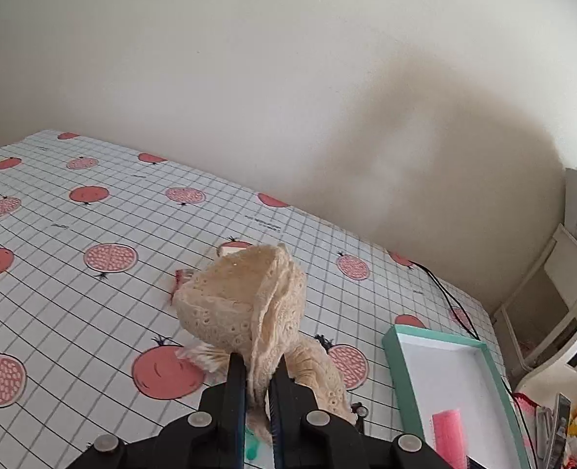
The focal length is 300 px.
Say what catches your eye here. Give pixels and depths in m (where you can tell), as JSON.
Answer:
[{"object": "tray", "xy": [393, 354], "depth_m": 0.328}, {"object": "beige lace cloth", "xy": [249, 296]}, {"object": "roller", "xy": [449, 439]}]

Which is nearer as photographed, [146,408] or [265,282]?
[265,282]

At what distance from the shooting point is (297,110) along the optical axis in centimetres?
58.0

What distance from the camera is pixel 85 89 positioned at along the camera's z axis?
599 mm

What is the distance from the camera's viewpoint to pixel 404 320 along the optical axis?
1.376 feet

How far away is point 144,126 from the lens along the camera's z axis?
2.077 feet

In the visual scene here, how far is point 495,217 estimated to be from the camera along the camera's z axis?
0.583 meters

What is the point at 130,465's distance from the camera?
0.163 ft

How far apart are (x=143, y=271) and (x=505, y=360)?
746 millimetres

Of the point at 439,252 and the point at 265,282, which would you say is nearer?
the point at 265,282

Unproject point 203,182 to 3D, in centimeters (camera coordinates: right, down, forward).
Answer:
(-15.8, -10.2, 55.0)

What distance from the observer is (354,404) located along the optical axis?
0.874ft

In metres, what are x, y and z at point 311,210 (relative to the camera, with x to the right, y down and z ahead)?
(0.051, -0.054, 0.669)

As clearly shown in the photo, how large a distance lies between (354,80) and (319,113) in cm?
10.3

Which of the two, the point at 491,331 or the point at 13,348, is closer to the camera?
the point at 13,348

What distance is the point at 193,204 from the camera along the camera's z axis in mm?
477

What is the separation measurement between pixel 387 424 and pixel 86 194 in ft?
1.742

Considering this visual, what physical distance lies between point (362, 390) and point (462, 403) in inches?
6.80
